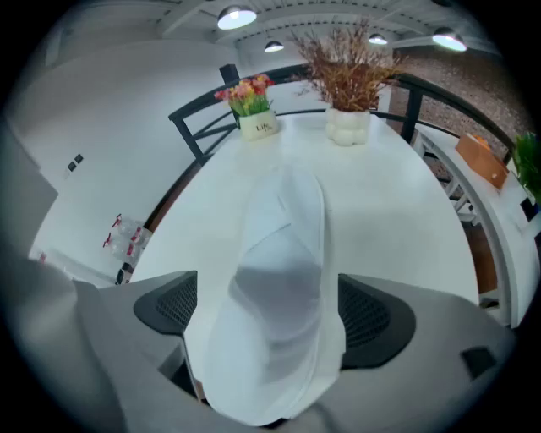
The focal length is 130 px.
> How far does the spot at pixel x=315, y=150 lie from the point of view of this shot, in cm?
In this image, the depth of the spot at pixel x=315, y=150 is roughly 26.0 centimetres.
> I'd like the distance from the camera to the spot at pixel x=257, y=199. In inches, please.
The spot at pixel x=257, y=199 appears at a camera distance of 7.7 inches.
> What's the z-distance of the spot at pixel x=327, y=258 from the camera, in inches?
From the lens, the spot at pixel x=327, y=258 is about 5.2 inches away.
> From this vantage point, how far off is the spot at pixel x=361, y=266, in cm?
The estimated depth of the spot at pixel x=361, y=266 from the camera is 11.6 centimetres.
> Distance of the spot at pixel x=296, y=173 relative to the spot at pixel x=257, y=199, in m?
Straight-line distance, the spot at pixel x=257, y=199 to the spot at pixel x=296, y=173: 0.069 metres.
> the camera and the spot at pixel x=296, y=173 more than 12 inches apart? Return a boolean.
false
